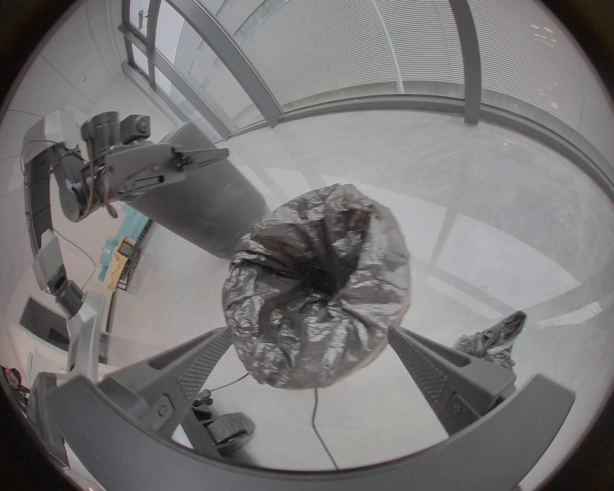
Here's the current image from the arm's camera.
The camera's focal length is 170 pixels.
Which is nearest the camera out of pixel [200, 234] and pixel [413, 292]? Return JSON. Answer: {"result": "pixel [413, 292]"}
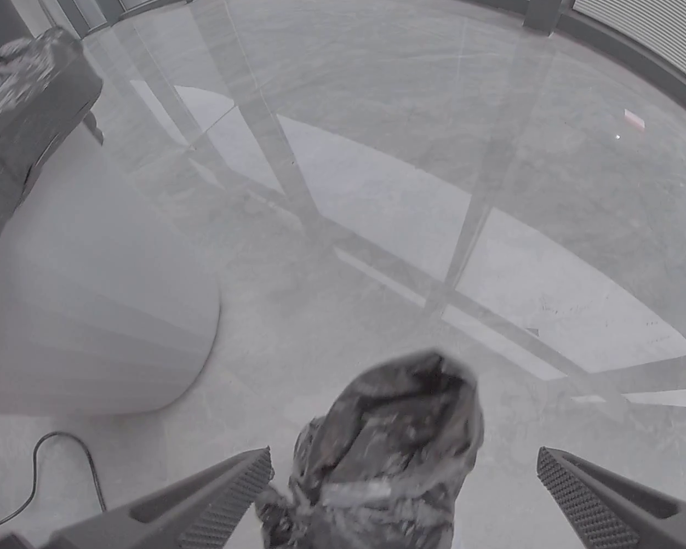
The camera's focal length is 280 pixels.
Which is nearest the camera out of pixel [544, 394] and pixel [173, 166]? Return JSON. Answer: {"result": "pixel [544, 394]"}
